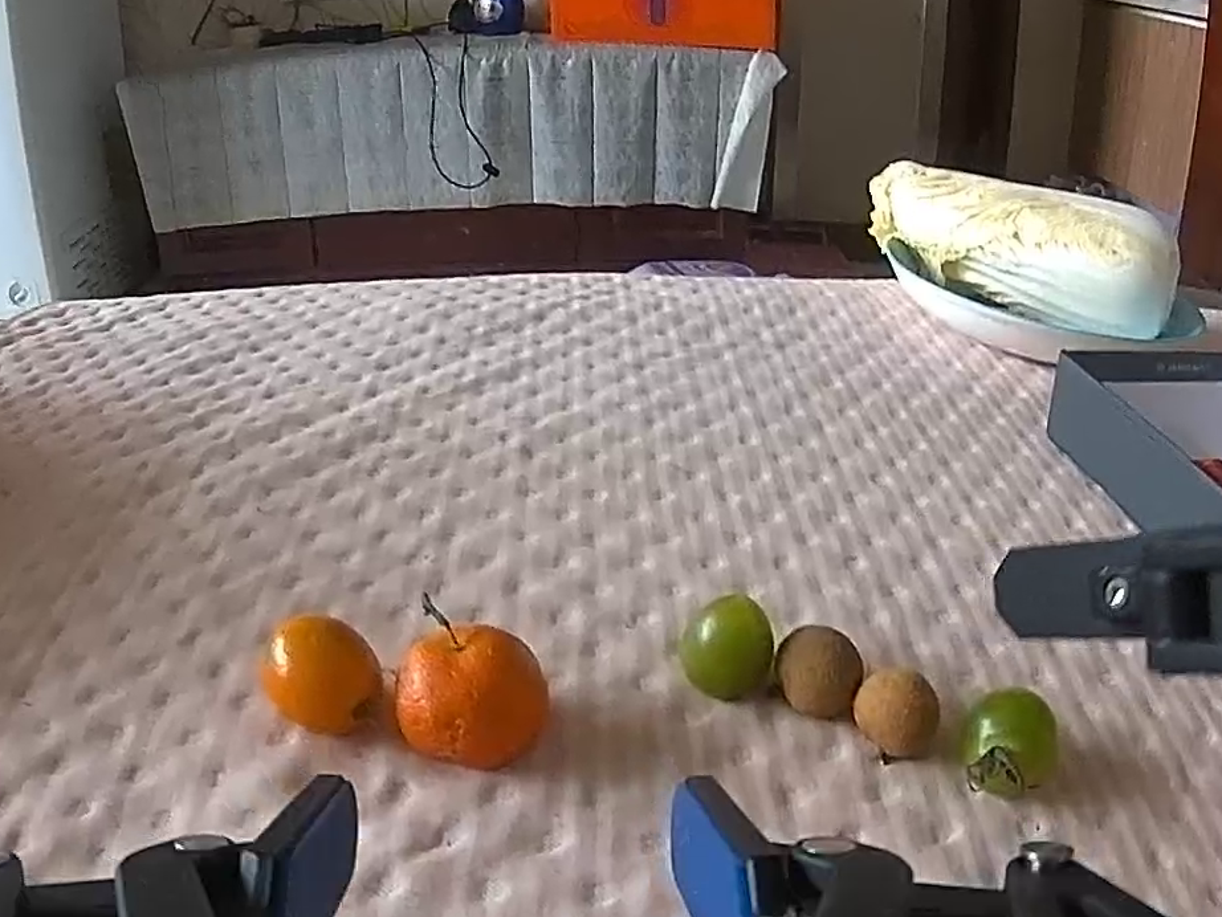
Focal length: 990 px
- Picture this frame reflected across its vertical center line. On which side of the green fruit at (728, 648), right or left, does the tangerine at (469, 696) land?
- right
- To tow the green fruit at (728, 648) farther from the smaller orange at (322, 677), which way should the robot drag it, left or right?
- right
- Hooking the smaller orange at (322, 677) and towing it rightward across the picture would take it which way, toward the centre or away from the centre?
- toward the centre
